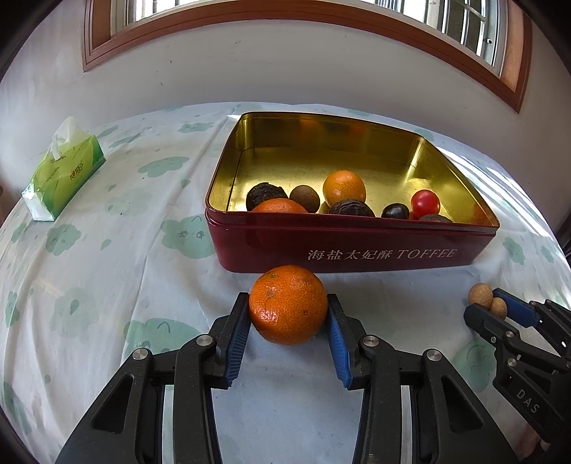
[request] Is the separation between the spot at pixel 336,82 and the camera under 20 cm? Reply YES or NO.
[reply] NO.
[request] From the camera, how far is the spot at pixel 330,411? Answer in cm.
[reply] Around 8.8 cm.
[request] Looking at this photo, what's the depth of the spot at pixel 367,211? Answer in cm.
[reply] Around 14.4 cm.
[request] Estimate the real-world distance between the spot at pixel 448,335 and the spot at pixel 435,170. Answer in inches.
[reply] Around 7.8 in.
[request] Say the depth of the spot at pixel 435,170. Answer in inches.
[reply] Around 8.5 in.
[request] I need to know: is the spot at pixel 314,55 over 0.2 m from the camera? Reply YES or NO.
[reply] YES.
